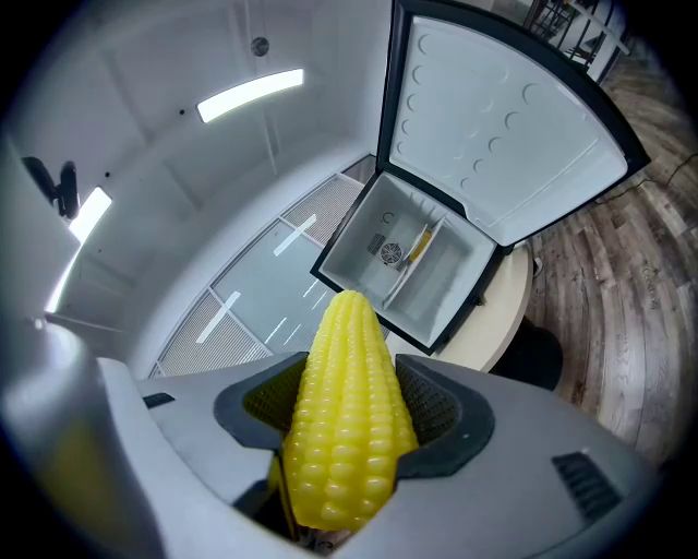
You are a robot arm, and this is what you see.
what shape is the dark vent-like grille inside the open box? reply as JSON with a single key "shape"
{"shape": "round"}
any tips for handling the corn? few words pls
Grip firmly, don't crush the kernels.
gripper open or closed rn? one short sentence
It's closed around the corn.
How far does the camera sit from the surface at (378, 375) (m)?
0.079 m.
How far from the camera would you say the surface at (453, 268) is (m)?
0.587 m.
